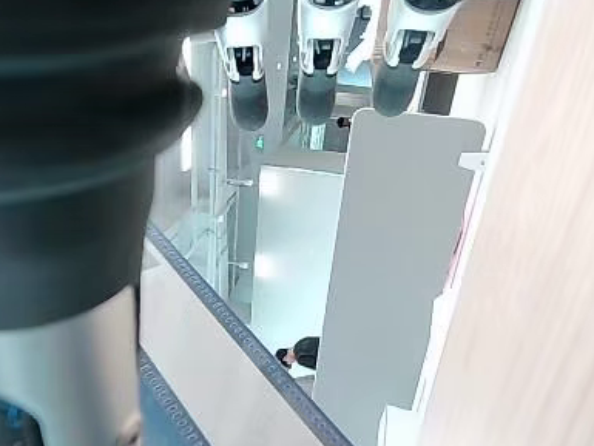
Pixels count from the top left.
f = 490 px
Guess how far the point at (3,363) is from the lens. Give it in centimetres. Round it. 6 centimetres
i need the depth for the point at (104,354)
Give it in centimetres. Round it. 7 centimetres
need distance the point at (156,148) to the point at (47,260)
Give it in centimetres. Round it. 2 centimetres
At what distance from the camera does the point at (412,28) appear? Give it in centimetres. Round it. 15 centimetres
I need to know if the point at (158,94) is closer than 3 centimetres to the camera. no
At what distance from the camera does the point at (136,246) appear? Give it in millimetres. 65 millimetres
